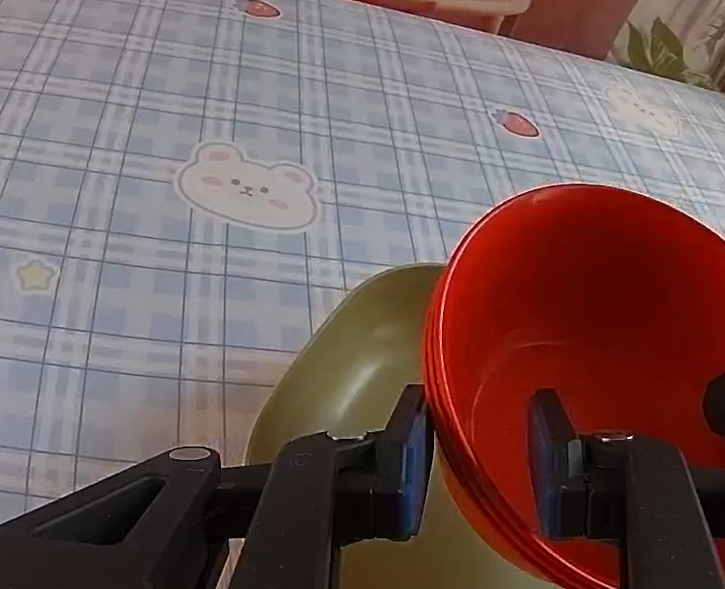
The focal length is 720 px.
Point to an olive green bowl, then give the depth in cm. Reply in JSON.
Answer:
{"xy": [364, 352], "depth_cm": 23.1}

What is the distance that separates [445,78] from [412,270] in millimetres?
232

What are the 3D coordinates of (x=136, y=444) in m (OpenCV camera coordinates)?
(-0.078, 0.051, 0.233)

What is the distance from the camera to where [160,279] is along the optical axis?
0.278 m

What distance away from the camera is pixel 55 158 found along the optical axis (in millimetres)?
300

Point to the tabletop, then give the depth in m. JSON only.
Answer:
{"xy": [11, 121], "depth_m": 0.306}

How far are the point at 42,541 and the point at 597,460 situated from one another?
7.9cm

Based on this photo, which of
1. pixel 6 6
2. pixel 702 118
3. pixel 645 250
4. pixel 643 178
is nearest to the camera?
pixel 645 250

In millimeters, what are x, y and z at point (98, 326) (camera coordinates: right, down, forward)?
(-100, 13, 256)

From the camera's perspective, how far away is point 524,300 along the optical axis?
0.635ft

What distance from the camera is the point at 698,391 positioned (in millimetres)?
193

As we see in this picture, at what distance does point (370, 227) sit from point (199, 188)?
0.266 ft

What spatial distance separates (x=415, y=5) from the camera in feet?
2.101

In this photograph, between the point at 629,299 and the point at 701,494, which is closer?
the point at 701,494

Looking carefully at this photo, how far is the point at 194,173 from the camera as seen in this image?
32.1 centimetres

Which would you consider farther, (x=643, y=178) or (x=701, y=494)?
(x=643, y=178)

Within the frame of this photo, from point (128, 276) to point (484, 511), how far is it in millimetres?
187

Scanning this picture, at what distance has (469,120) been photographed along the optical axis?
1.355ft

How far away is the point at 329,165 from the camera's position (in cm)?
35.2
